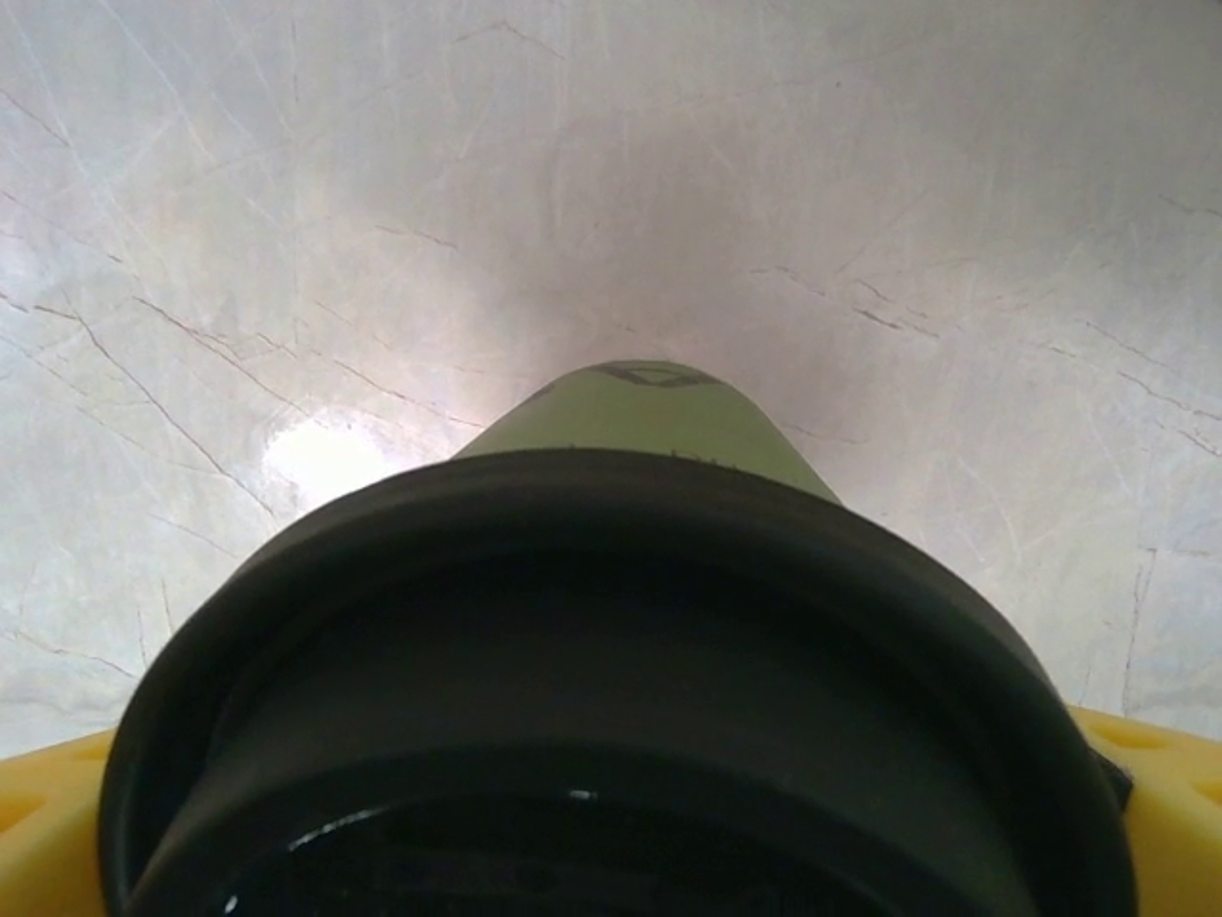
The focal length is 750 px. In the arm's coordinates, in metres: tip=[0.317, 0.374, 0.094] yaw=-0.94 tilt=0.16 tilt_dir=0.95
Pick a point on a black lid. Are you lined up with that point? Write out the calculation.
Black lid: at (611, 629)
Going straight down, the gripper lands at: (630, 511)
Gap right in the picture ≈ 0.002 m
Gap up in the picture ≈ 0.035 m (as if seen from straight overhead; perspective puts the point's pixel below the landing spot)
Picture right, in the arm's axes = (cos(yaw), sin(yaw)) = (cos(-0.94), sin(-0.94)) = (0.590, -0.808)
Picture up, in the arm's axes = (-sin(yaw), cos(yaw)) = (0.808, 0.590)
Move = gap right · picture right + gap up · picture up = 0.002 · (0.590, -0.808) + 0.035 · (0.808, 0.590) = (0.029, 0.019) m
Target = tip + move = (0.317, 0.374) + (0.029, 0.019) = (0.346, 0.393) m
Length of the move = √(0.029² + 0.019²) = 0.035 m
Lined up (within 0.02 m)? 0.035 ≥ 0.02, so no
